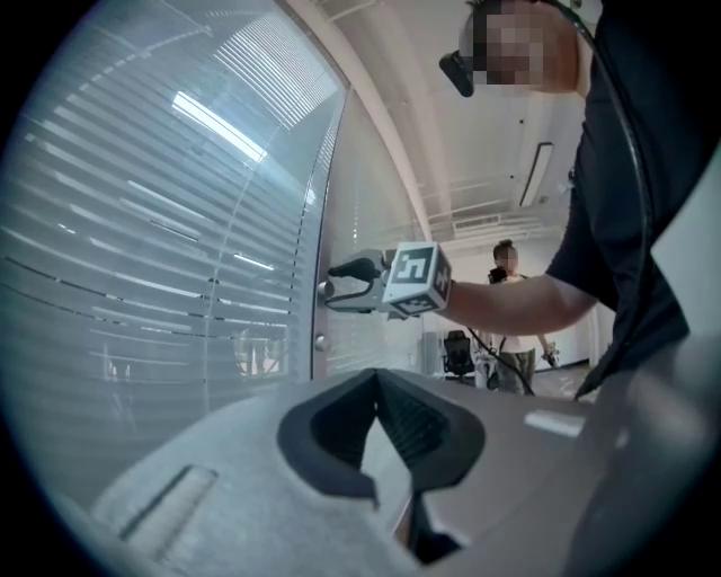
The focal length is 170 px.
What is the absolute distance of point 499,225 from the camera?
2.473m

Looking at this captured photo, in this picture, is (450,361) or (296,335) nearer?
(296,335)

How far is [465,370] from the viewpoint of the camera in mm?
2242

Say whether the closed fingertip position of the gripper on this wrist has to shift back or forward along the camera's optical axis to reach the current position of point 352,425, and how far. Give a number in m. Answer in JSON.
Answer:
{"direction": "back", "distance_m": 0.034}

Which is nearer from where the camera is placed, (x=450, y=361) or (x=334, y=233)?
(x=334, y=233)

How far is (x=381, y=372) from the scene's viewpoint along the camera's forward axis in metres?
0.096

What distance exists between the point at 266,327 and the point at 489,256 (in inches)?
152.36

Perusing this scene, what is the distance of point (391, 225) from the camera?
0.840m

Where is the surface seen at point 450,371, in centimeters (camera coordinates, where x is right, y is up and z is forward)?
(138.1, -136.2, 233.6)

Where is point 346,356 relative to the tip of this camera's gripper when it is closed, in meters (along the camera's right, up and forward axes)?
(-0.044, -0.110, 0.258)

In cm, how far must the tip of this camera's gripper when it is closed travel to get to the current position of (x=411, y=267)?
13.7

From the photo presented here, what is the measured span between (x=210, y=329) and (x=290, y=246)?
0.600 feet

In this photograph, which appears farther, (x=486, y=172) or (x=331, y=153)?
(x=486, y=172)

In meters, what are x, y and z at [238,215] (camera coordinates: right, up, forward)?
(-0.179, 0.100, 0.204)

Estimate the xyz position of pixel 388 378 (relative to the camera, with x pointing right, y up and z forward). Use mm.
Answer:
(15, -53, 89)

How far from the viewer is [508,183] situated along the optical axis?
6.500 feet

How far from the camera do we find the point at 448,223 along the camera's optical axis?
2979mm

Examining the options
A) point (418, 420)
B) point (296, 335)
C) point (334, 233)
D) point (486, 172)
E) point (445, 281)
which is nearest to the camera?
point (418, 420)

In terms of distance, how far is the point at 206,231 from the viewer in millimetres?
166

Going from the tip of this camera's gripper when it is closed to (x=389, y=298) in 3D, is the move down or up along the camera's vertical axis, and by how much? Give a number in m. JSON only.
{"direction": "up", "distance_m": 0.037}

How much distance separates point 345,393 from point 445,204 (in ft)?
11.155

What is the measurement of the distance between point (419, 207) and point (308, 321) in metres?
2.256

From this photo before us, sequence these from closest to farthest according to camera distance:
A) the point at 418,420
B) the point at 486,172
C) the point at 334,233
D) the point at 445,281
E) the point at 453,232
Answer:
the point at 418,420 → the point at 445,281 → the point at 334,233 → the point at 486,172 → the point at 453,232

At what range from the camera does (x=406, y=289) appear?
0.659 feet

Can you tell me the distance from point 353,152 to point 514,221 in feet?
10.888

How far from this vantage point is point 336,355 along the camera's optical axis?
13.25 inches

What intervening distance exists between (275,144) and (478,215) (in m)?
3.576
